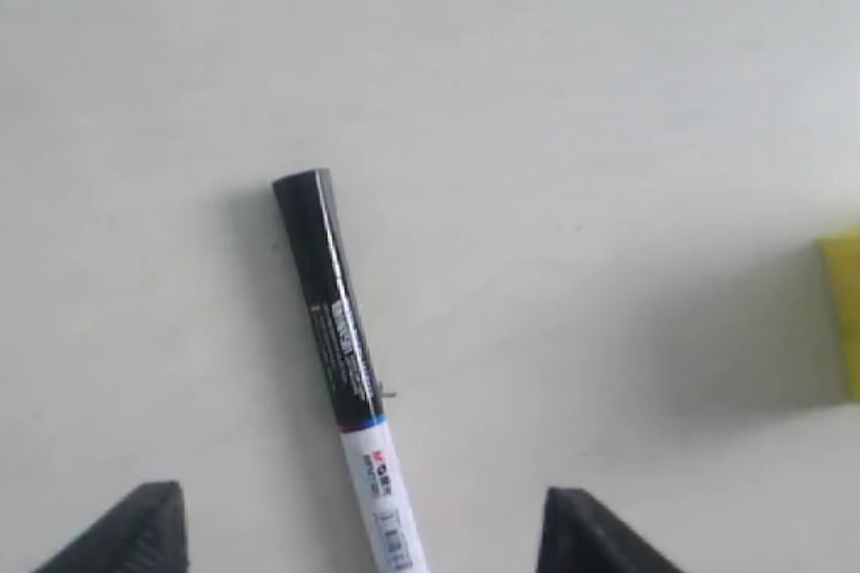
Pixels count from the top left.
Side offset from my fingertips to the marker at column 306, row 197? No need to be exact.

left by 18 mm

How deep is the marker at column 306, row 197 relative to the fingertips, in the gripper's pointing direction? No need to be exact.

119 mm

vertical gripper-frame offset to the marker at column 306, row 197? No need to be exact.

up by 33 mm

